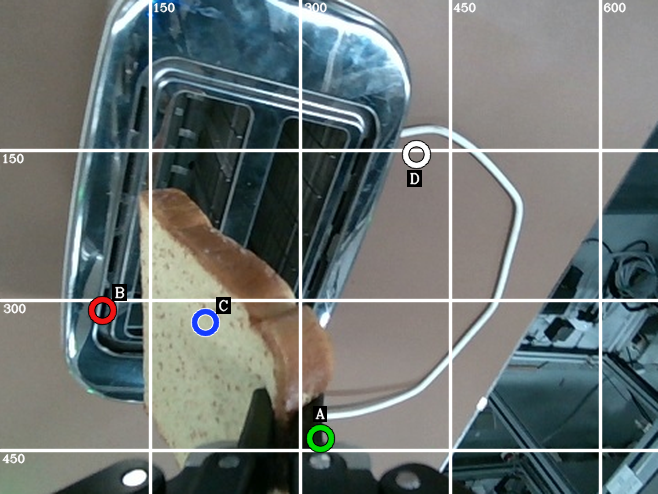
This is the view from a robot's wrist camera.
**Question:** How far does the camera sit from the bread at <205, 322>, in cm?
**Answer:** 17.4 centimetres.

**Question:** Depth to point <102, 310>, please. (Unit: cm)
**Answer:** 28.4 centimetres from the camera.

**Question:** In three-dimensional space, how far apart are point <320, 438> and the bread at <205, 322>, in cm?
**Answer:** About 5.9 centimetres, straight-line.

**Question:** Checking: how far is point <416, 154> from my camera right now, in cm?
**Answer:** That's 51.1 centimetres.

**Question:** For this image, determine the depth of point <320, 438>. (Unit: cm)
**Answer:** I'd estimate 13.5 centimetres.

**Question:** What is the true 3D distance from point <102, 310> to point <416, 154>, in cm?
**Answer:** Close to 32.9 centimetres.

